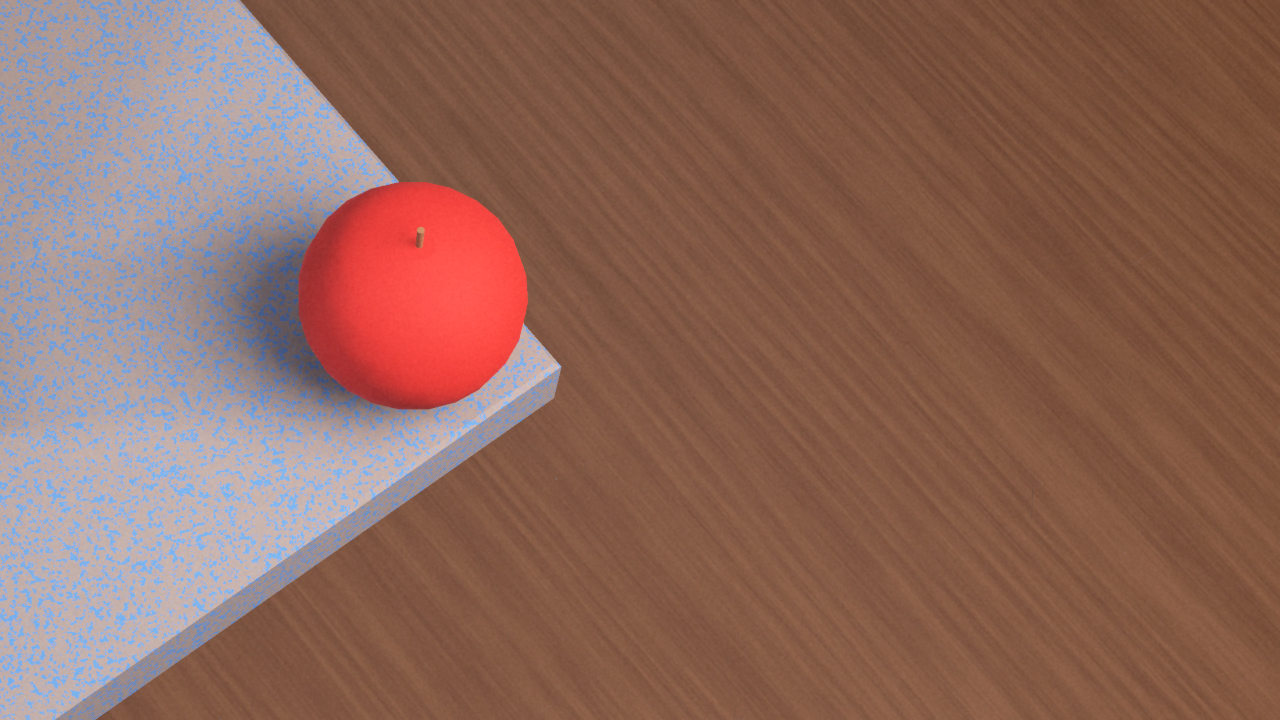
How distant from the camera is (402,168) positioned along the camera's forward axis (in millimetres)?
2090

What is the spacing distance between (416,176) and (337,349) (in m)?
1.191

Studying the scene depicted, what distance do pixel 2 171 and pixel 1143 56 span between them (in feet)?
4.654

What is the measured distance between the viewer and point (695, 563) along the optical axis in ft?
6.484

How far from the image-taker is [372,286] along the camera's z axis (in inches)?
35.30

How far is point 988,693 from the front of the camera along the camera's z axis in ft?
6.434

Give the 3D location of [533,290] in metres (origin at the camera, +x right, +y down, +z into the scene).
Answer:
(-0.080, -0.052, 2.058)

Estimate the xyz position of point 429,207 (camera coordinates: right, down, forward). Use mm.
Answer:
(-70, -51, 910)

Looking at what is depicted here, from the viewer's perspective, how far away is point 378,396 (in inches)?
36.12

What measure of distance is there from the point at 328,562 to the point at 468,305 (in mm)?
1064

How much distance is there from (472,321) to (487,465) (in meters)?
1.092

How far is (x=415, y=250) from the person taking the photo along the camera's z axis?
900mm

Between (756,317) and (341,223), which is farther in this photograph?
(756,317)

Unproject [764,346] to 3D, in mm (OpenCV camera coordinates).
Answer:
(94, -10, 2063)

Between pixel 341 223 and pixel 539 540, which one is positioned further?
pixel 539 540

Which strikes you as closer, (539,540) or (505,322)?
(505,322)

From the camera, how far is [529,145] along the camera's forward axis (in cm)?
211.4

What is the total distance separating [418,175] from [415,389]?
1192mm

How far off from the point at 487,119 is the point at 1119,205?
504 millimetres

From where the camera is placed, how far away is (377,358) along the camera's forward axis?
2.958ft

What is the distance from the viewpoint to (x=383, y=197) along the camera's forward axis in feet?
3.000
